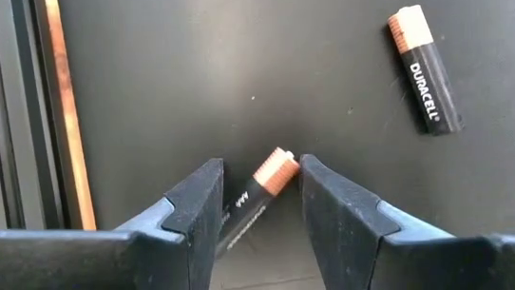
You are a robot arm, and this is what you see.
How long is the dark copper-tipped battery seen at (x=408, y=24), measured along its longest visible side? Around 4.3 cm, longest side.
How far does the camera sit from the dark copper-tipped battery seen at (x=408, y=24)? Roughly 9.9 cm from the viewpoint.
